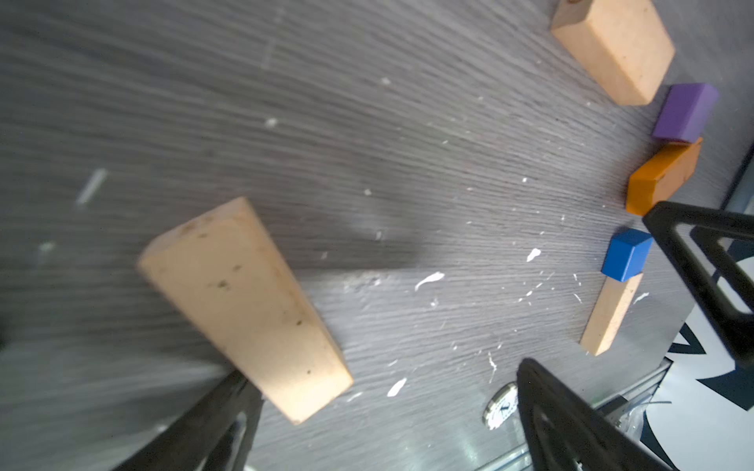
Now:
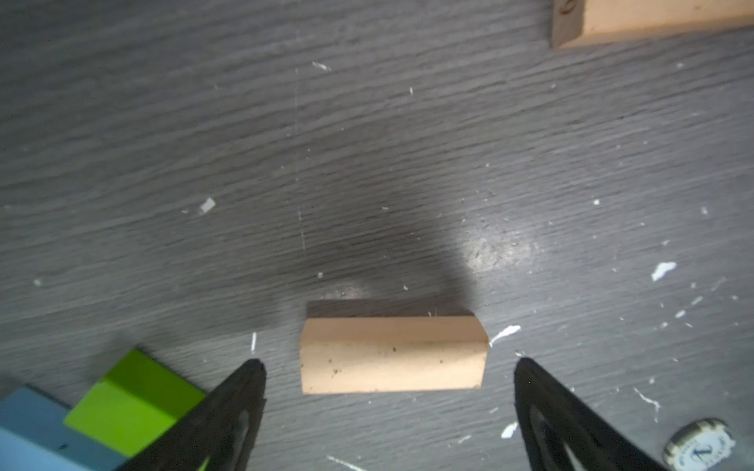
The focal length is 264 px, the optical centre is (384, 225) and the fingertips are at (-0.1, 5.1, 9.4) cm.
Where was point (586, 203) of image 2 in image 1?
[519, 176]
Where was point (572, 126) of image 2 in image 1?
[535, 105]
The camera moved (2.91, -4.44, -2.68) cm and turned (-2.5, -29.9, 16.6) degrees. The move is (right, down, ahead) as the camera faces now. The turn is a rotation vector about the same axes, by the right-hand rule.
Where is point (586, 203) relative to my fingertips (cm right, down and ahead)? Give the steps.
In image 1: (519, 176)
Lens distortion: small
Without the rotation = (519, 176) rotated by (2.5, 29.9, -16.6) degrees = (749, 43)
Shift in x = 749 − 586 = 163 px
Pixels from centre = 749 − 384 = 365 px
Depth = (focal length × move right − pixels from centre × move ahead) ÷ shift = (264 × 2.91 − 365 × (-2.68)) ÷ 163 = (768.24 − (-978.2)) ÷ 163 = 1746.44 ÷ 163 = 10.7 cm
Right of the camera = (x − centre x) × depth ÷ focal length = (586 − 384) × 10.7 ÷ 264 = 8.2 cm
Down from the camera = (y − centre y) × depth ÷ focal length = (203 − 225) × 10.7 ÷ 264 = -0.9 cm
From the fingertips = (right, down, depth) − fingertips = (8.2, -0.9, 10.7) − (-0.1, 5.1, 9.4) = (8.3, -6.0, 1.3) cm
If I closed now, would that point be between the fingertips? no
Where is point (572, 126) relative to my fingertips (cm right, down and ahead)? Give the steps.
In image 1: (535, 105)
Lens distortion: small
Without the rotation = (535, 105) rotated by (2.5, 29.9, -16.6) degrees = (751, -84)
Shift in y = -84 − 126 = -210 px
Pixels from centre = -84 − 225 = -309 px
Depth = (focal length × move down − pixels from centre × move ahead) ÷ shift = (264 × (-4.44) − (-309) × (-2.68)) ÷ (-210) = (-1172.16 − 828.12) ÷ (-210) = -2000.28 ÷ (-210) = 9.5 cm
Right of the camera ≈ 6.8 cm
Down from the camera ≈ -3.4 cm
From the fingertips = (right, down, depth) − fingertips = (6.8, -3.4, 9.5) − (-0.1, 5.1, 9.4) = (6.9, -8.5, 0.1) cm
If I closed now, would that point be between the fingertips? no
